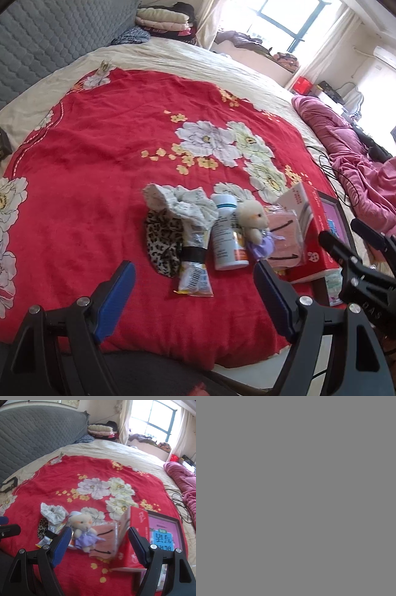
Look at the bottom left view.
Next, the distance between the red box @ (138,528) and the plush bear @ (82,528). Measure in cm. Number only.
14.4
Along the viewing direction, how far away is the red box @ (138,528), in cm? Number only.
21.4
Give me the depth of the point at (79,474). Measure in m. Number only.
0.515
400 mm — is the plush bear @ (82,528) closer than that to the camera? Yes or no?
Yes
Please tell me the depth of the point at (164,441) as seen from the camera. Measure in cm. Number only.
195.0
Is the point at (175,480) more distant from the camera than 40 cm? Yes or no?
Yes
